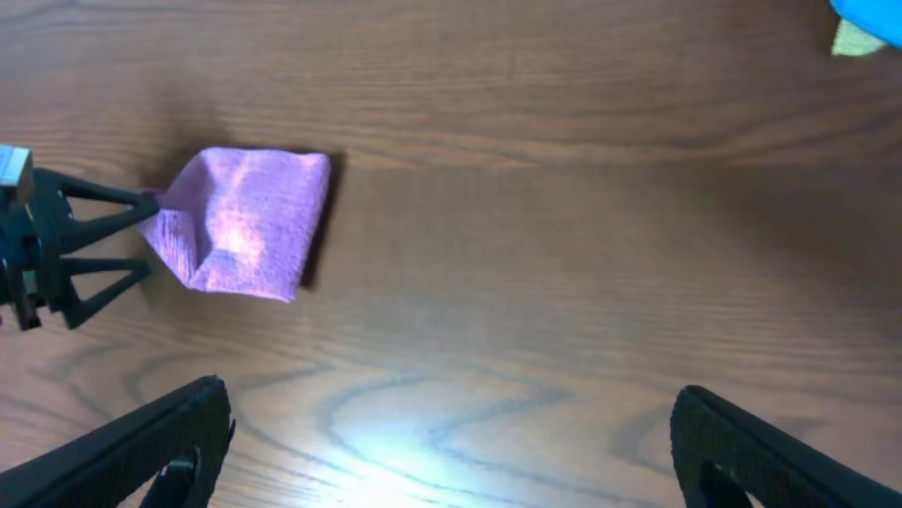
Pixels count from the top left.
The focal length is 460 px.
Operator: Along the gripper's pointing direction, how far is the fingertip plane from the cloth seen at (230, 232)? [inches] Roughly is fine.
Robot: 12in
Operator: Quick one: lateral offset from the jaws to the cloth seen at (230, 232)? [inches] Roughly is fine.
Robot: 8in left
